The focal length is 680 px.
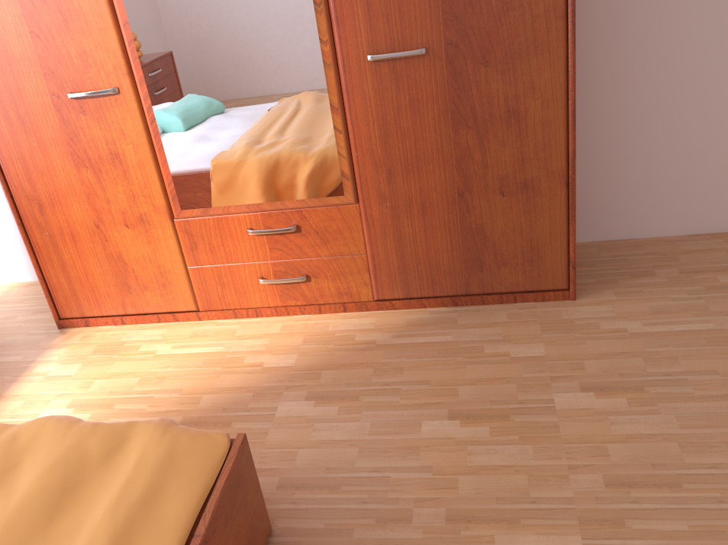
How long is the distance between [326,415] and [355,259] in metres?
0.63

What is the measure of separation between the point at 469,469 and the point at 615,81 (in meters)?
1.55

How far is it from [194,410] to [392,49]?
127 cm

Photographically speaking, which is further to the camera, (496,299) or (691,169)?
(691,169)

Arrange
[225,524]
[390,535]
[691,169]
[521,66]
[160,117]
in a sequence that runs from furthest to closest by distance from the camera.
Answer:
1. [691,169]
2. [160,117]
3. [521,66]
4. [390,535]
5. [225,524]

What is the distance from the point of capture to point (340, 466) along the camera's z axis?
5.89ft

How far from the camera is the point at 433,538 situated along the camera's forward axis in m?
1.55

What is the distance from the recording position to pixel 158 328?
2.61m

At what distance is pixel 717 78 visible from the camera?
241cm

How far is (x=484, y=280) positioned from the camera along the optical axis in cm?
239

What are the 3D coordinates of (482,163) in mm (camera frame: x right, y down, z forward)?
(384, -353, 2191)

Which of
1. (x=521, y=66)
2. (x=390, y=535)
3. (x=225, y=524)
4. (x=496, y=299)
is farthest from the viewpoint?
(x=496, y=299)

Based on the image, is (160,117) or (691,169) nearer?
(160,117)

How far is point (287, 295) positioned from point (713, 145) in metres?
1.68

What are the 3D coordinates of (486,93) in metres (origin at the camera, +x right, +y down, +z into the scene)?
(0.38, -0.55, 2.09)

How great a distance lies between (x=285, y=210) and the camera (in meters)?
2.37

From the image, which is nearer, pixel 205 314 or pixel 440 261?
pixel 440 261

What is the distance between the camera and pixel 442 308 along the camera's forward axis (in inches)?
96.5

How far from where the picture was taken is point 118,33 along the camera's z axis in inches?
84.5

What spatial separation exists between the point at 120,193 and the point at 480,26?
136 cm

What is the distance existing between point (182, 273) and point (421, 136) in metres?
1.03

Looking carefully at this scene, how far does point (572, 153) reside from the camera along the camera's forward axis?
213 centimetres

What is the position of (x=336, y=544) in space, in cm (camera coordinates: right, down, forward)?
(-6, 63, 157)
